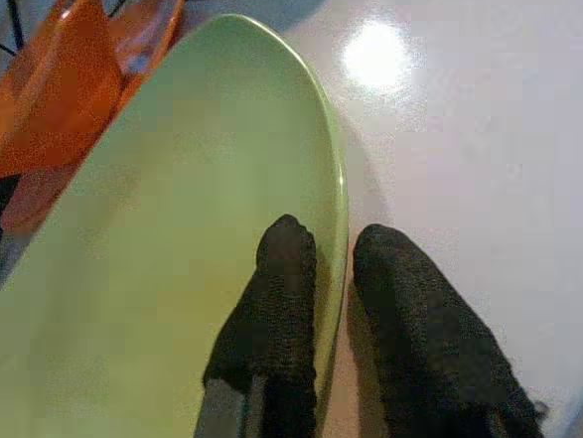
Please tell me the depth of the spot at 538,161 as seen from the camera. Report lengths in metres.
0.093 metres

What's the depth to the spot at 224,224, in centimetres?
14.7 centimetres

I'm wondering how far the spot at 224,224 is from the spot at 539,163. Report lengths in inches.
4.0 inches

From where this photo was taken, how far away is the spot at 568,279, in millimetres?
82 millimetres

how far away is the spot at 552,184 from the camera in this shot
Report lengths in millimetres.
90 millimetres

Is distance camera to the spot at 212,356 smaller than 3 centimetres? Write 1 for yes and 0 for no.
0

